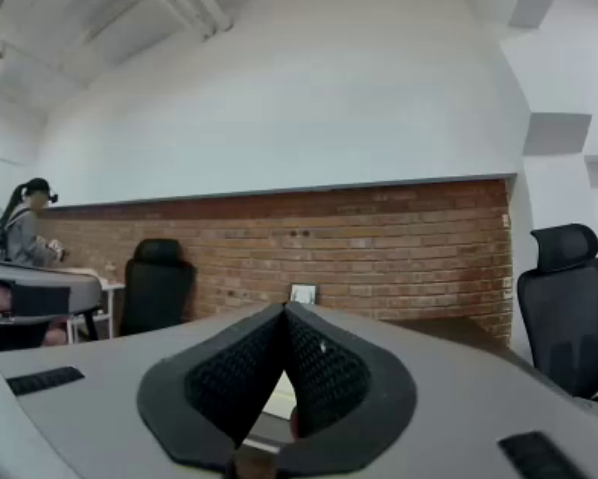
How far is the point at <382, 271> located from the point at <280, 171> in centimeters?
The point at <382, 271> and the point at <280, 171> sit about 71.2 cm from each other.
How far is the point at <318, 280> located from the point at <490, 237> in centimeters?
The point at <318, 280> and the point at <490, 237> sit about 88.7 cm from each other.
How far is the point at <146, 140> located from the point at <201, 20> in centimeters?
The point at <146, 140> and the point at <201, 20> sit about 103.1 cm from each other.
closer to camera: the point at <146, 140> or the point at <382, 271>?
Checking the point at <146, 140> against the point at <382, 271>, the one with less depth is the point at <382, 271>.
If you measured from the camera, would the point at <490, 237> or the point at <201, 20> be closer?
Of the point at <490, 237> and the point at <201, 20>, the shallower in depth is the point at <490, 237>.
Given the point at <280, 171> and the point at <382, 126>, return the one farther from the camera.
Between the point at <280, 171> and the point at <382, 126>, the greater distance from the camera belongs to the point at <280, 171>.
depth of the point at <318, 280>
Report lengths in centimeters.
The picture puts the point at <318, 280> at a depth of 120.1 cm.
